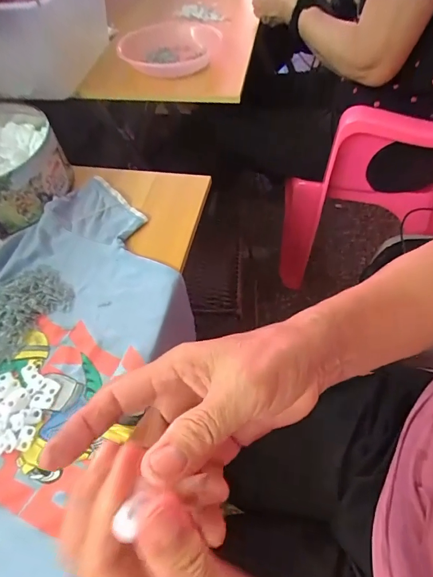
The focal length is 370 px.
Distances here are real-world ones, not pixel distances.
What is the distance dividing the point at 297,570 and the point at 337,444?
0.167 metres

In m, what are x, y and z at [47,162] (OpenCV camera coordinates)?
(-0.203, -0.151, 0.449)

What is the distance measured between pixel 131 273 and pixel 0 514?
232 mm

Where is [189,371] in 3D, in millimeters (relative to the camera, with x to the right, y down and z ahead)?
(-15, 46, 207)

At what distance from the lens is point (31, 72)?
34.71 inches

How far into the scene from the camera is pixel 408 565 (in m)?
0.282

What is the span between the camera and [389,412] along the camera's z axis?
0.406 metres

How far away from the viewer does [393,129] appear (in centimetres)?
61.6

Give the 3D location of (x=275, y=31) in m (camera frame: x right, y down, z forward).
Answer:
(0.173, -0.752, 1.092)

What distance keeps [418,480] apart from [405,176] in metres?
0.625

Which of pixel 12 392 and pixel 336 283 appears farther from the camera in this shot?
pixel 336 283

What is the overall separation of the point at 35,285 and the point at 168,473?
0.299 m

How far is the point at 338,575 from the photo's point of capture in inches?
13.31

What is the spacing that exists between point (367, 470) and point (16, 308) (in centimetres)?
38.2

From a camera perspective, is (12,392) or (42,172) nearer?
(12,392)

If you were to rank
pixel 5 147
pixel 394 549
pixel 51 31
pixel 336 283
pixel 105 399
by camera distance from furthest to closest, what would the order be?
pixel 336 283, pixel 51 31, pixel 5 147, pixel 394 549, pixel 105 399

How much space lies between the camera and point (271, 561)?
13.78 inches

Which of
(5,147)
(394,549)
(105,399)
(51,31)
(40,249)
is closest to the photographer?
(105,399)

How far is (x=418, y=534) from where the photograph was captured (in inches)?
11.12

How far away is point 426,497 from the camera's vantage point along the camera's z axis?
0.948 ft

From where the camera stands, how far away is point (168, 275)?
0.395m

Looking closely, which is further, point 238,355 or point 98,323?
point 98,323

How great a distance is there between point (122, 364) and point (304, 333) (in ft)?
0.593
